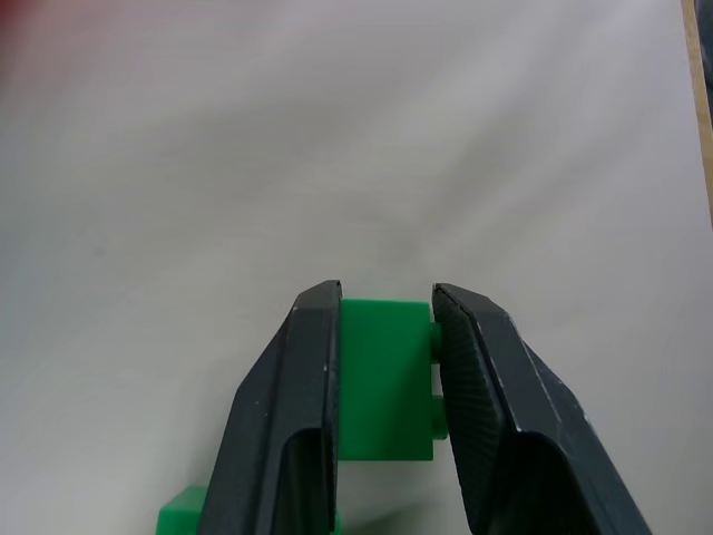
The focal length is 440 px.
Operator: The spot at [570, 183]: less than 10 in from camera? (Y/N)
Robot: Y
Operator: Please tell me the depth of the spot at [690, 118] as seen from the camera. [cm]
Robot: Close to 15.1 cm.
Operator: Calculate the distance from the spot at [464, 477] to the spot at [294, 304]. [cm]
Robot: I get 4.2 cm.
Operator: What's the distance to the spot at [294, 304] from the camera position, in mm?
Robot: The spot at [294, 304] sits about 81 mm away.
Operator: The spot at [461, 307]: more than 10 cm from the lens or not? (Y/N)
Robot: N
